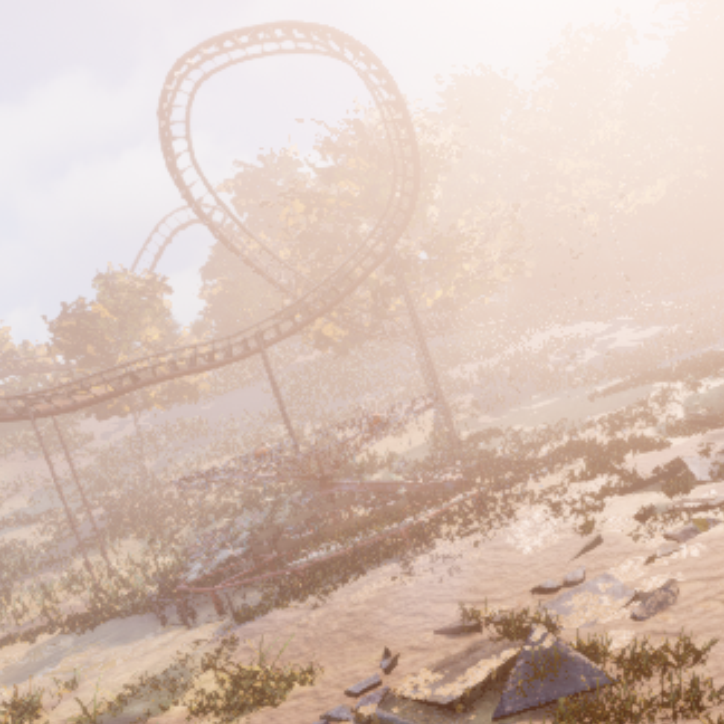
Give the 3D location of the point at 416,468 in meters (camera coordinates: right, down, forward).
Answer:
(3.03, 5.72, 37.09)

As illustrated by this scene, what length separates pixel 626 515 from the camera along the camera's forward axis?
1715 centimetres

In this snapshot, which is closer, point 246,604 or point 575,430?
point 246,604

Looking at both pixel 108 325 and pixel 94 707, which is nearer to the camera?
pixel 94 707

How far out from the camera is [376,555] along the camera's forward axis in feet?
64.5

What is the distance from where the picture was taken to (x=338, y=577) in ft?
66.4

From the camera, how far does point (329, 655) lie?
582 inches

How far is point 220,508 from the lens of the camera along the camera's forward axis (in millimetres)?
43782

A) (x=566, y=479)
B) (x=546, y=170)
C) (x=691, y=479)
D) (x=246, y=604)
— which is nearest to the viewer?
(x=691, y=479)

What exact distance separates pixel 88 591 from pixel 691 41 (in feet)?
211

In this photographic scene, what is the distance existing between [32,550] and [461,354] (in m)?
42.1

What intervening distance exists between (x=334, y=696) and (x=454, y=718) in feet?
10.7

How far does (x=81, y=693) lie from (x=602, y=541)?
13.2m

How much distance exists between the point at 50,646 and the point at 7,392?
50.2 meters

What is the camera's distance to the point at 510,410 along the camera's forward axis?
156ft

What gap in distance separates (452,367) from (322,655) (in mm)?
55759

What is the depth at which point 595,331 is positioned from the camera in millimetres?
64735

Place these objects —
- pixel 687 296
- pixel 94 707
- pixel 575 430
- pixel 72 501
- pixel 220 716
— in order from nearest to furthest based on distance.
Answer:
pixel 220 716
pixel 94 707
pixel 575 430
pixel 72 501
pixel 687 296

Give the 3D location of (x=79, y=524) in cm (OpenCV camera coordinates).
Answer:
(-1911, 1153, 5168)

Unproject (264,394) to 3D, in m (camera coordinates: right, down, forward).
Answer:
(-9.91, 3.94, 79.03)

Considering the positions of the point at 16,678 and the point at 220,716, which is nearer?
the point at 220,716

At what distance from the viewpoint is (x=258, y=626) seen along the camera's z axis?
18045mm

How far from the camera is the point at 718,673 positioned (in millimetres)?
8460
